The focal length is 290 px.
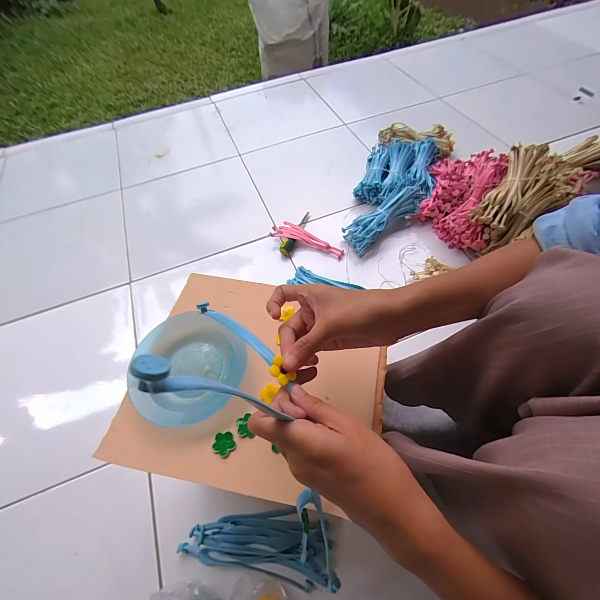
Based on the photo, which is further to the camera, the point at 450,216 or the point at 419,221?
the point at 419,221

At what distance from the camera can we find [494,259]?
0.938ft

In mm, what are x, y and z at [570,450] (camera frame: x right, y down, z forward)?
(141, 78, 150)

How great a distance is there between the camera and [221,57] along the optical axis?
1875 mm

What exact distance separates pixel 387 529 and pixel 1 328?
0.86 metres

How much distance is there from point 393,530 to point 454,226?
2.111ft

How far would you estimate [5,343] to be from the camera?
2.110 ft

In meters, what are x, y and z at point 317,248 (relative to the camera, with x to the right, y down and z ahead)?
(0.044, -0.131, 0.724)

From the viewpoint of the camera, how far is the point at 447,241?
0.70 m

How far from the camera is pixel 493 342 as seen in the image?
9.40 inches

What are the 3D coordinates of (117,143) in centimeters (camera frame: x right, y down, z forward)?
(-66.4, -57.0, 104.8)

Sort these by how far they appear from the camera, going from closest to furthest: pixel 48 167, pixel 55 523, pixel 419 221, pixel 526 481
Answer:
pixel 526 481 → pixel 55 523 → pixel 419 221 → pixel 48 167

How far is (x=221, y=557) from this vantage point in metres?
0.43

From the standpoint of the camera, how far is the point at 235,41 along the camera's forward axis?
201.7 centimetres

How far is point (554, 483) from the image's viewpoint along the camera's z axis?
146 mm

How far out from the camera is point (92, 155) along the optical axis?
3.355 ft

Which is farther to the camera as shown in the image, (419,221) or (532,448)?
(419,221)

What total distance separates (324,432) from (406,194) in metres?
0.65

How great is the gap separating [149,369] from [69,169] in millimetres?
1114

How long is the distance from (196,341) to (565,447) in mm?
333

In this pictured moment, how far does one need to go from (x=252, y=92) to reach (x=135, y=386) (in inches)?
46.18

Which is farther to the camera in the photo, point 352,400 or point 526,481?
point 352,400

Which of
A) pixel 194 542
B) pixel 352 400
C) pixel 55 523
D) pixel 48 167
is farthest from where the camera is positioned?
pixel 48 167
